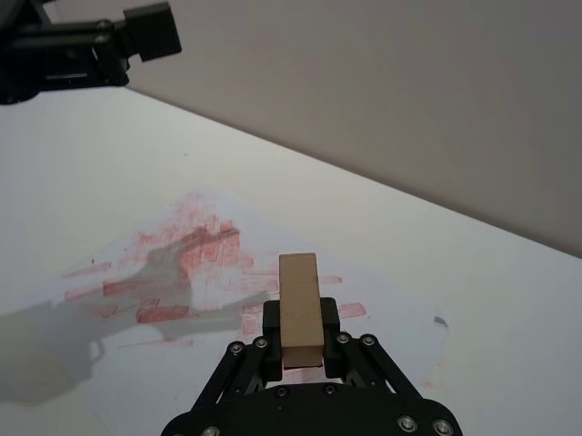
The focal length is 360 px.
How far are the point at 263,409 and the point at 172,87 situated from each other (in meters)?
0.580

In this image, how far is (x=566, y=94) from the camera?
0.282m

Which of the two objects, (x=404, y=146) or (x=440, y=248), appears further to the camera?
(x=404, y=146)

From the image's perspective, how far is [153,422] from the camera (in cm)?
23.1

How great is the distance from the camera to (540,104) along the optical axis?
295 millimetres

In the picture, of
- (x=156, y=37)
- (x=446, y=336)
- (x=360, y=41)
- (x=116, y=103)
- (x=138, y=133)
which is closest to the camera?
(x=156, y=37)

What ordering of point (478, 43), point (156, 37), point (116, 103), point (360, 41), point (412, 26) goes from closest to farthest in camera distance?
point (156, 37), point (478, 43), point (412, 26), point (360, 41), point (116, 103)

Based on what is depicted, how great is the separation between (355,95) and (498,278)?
0.236 meters

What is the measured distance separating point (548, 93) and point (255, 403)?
0.326m

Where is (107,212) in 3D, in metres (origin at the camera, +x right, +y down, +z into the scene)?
(-0.200, -0.006, 0.384)

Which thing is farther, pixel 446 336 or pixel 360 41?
pixel 360 41

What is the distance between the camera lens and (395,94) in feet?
1.206

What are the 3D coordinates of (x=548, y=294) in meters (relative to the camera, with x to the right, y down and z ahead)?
(0.215, 0.065, 0.298)

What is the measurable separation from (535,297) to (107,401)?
34.0 cm

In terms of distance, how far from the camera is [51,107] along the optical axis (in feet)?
1.871

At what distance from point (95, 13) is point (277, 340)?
674mm

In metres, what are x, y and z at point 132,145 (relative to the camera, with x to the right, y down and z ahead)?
(-0.217, -0.098, 0.480)

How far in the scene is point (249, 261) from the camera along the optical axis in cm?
32.9

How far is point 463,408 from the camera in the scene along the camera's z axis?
0.774 feet

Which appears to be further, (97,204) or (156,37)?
(97,204)

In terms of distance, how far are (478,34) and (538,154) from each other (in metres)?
0.118

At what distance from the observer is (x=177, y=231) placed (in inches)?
14.11

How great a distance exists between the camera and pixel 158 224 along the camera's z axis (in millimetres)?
366
